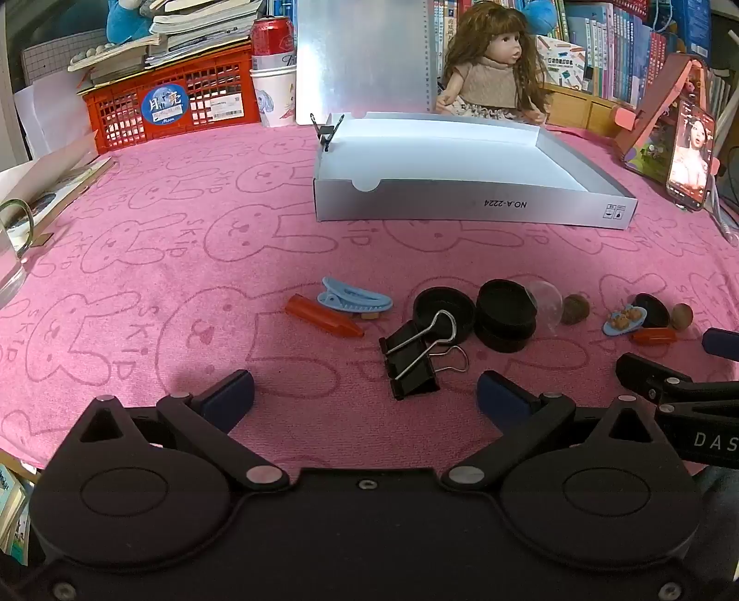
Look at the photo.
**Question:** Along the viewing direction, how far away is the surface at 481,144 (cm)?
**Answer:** 40.0 centimeters

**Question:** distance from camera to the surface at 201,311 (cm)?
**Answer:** 18.8 centimeters

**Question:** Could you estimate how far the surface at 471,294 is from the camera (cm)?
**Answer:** 20.0 centimeters

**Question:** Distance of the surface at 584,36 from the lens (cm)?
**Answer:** 43.6 centimeters

